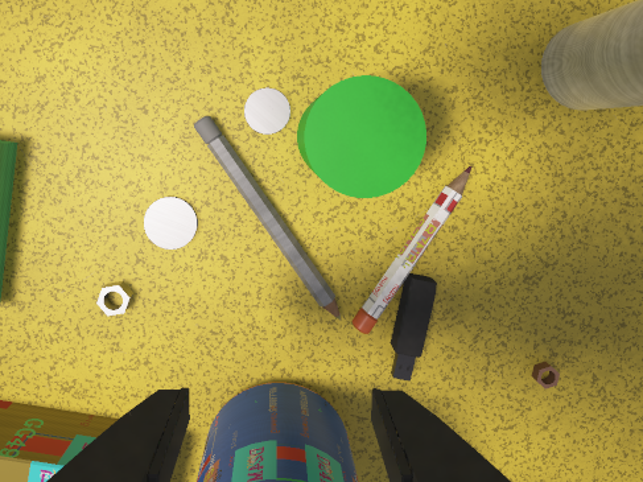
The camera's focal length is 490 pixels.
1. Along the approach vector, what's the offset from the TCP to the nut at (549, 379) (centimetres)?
Looks like 8.9cm.
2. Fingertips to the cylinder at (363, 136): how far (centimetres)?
About 8.4cm.
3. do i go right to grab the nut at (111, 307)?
no
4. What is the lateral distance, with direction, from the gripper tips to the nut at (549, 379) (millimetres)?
For the nut at (549, 379): 124mm right.
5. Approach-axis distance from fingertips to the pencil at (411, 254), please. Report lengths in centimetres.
The pencil at (411, 254) is 8.3cm ahead.
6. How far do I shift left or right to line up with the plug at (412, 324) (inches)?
About 2.3in right.
